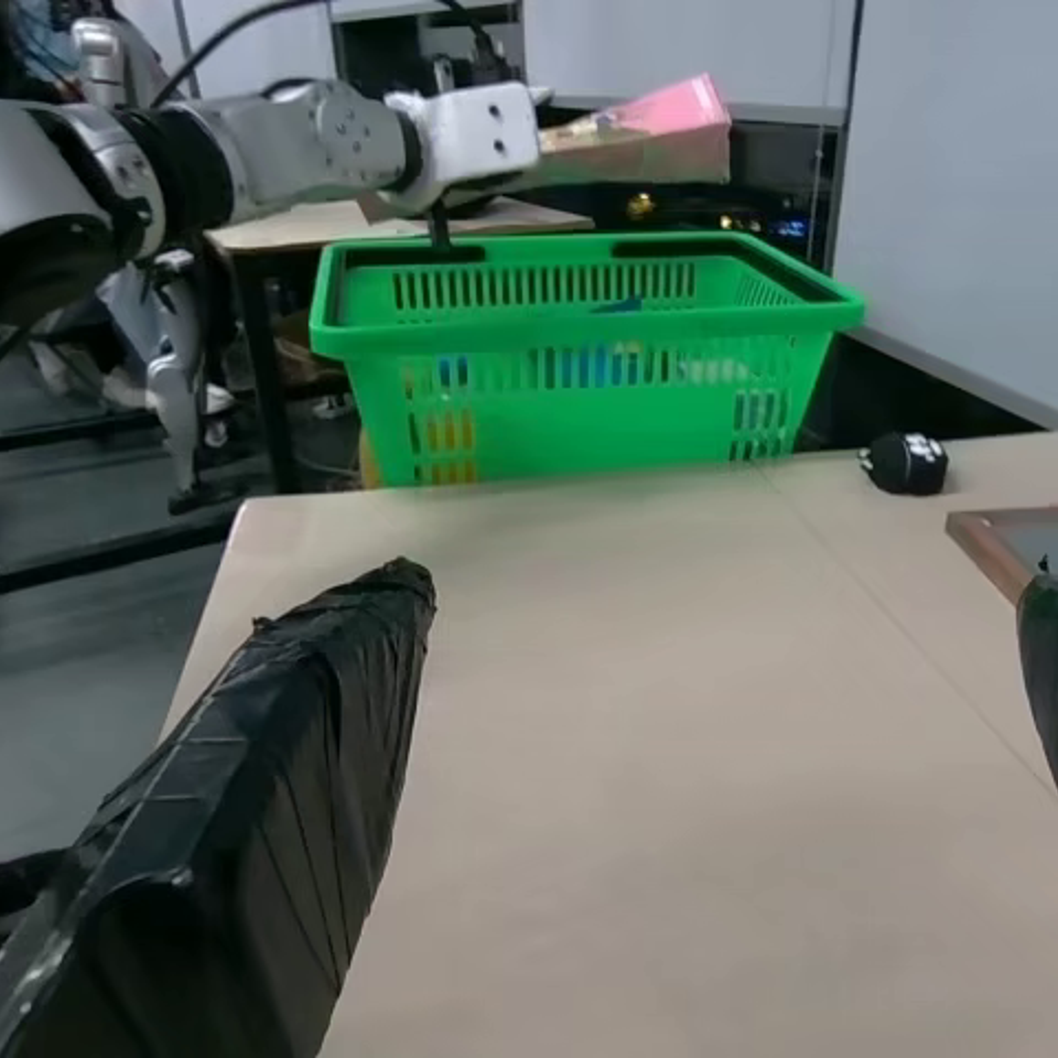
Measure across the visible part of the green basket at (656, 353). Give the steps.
Real size ~ 34.2 cm
Opposite edges: (345, 364), (826, 348)
Size in pixels = sqrt((826 - 345)**2 + (364 - 348)**2) = 481 px
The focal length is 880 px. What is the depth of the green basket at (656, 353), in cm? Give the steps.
Distance from the camera = focal length * real size / size in pixels = 880 * 34.2 / 481 = 62.6 cm
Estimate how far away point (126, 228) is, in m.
0.358
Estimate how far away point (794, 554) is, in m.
0.551
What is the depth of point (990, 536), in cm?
54.3
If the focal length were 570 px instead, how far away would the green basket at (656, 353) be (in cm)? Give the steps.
Distance from the camera = focal length * real size / size in pixels = 570 * 34.2 / 481 = 40.5 cm
